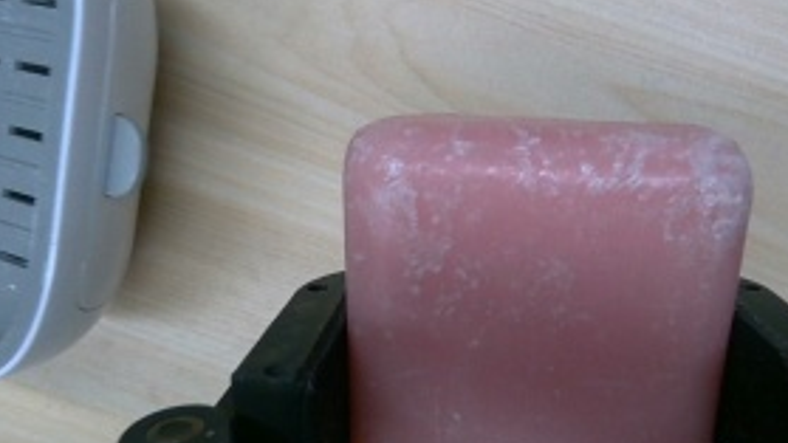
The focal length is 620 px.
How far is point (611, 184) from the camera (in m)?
0.065
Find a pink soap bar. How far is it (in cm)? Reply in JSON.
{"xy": [546, 232], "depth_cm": 6.7}
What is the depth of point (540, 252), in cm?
6.7
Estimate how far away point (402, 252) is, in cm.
6.9
